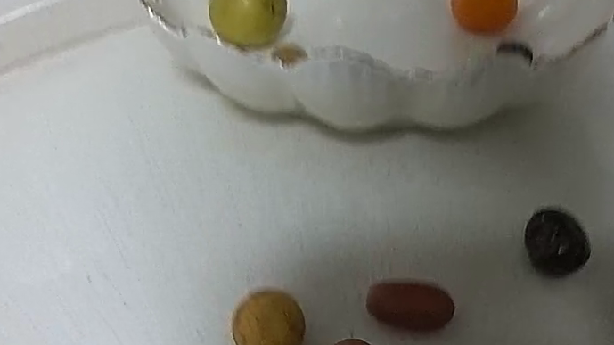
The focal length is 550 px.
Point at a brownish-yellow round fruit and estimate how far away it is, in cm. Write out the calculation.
Location: (267, 328)
Edges: (234, 340), (304, 314)
Span in the image = √((304 - 234)² + (340 - 314)²) = 75 px
Real span ≈ 2.6 cm
Distance = focal length × real span / span in the image = 550 × 2.6 / 75 = 19.1 cm
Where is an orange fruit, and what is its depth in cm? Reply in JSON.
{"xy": [484, 3], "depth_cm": 32.6}
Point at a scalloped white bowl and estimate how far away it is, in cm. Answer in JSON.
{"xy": [364, 86], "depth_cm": 21.5}
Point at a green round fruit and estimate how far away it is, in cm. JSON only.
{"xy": [248, 10], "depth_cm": 29.9}
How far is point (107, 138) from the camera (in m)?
0.284
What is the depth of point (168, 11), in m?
0.281
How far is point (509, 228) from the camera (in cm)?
23.9
